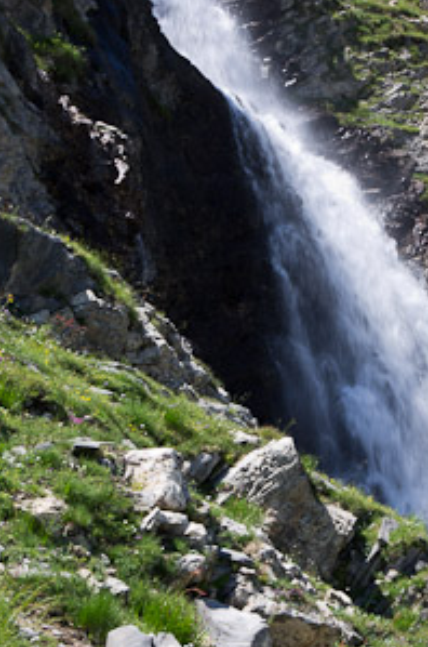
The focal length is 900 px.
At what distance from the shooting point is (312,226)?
2827 centimetres

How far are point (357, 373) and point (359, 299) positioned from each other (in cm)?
298

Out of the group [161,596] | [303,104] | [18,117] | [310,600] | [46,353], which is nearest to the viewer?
[161,596]

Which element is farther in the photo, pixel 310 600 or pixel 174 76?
pixel 174 76

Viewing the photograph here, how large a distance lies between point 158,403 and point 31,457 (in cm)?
412

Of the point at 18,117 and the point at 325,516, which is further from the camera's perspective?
the point at 18,117

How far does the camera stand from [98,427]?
28.6 feet

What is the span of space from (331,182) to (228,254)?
8.69m

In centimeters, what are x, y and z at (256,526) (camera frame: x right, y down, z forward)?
(45, 215, 941)

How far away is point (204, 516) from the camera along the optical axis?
8.00 meters

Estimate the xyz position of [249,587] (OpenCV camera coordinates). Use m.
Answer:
(0.30, 2.21, 7.42)

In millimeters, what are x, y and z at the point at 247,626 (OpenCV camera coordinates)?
(236, 2115, 6189)

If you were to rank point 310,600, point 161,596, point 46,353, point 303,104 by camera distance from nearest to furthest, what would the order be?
point 161,596 < point 310,600 < point 46,353 < point 303,104

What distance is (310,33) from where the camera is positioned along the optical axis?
41415 millimetres

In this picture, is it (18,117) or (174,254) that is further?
(174,254)

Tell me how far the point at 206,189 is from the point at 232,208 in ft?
3.17

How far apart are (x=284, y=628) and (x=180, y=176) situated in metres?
18.8

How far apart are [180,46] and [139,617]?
124ft

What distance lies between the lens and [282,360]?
24092mm

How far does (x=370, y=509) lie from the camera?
1365cm

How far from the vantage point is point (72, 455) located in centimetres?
748

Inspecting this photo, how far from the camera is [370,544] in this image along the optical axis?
12.6 metres

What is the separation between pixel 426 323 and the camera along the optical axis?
27.9 metres
